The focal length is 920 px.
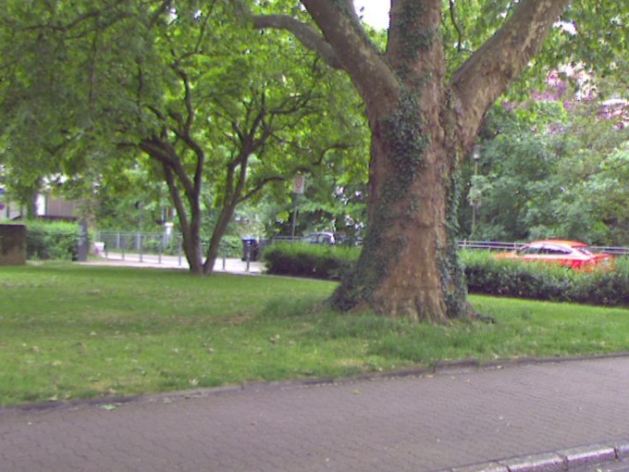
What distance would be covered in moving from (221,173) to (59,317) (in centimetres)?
1919

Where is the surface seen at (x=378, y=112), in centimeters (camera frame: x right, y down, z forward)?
(85, -156, 1207)

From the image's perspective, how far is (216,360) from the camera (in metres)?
9.20

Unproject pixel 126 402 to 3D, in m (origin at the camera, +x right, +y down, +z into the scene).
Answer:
(-1.55, 1.33, 7.75)

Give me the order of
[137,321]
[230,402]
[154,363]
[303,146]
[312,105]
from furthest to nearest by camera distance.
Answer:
1. [303,146]
2. [312,105]
3. [137,321]
4. [154,363]
5. [230,402]

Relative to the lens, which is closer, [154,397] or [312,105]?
[154,397]

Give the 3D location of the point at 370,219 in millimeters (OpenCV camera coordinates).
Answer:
(770, -207, 12513)

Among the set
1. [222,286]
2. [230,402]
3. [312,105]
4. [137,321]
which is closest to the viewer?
[230,402]

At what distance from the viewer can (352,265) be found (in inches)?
491

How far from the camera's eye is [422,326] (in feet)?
37.7

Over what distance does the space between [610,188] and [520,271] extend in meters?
9.87

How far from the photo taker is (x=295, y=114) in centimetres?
2746

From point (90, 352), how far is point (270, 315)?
3.41 meters

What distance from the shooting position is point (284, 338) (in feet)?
35.1

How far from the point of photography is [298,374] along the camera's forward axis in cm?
888

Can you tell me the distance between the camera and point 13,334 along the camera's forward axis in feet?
35.0

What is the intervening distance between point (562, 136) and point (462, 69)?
23.1m

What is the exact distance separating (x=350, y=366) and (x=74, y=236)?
87.9 ft

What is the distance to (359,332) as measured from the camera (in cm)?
1106

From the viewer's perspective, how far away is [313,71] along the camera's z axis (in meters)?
26.1

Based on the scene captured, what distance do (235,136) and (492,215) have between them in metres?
12.6

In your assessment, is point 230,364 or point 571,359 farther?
point 571,359

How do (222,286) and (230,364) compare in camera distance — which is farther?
(222,286)
